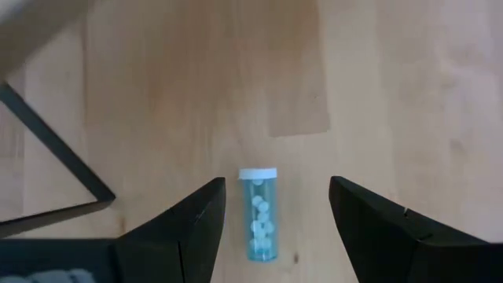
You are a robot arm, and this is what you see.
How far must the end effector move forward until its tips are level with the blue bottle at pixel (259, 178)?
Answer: 6 centimetres
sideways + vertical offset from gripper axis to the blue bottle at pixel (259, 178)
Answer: left: 1 centimetre, then down: 3 centimetres
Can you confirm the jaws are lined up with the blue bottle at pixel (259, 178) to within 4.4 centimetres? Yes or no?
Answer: yes
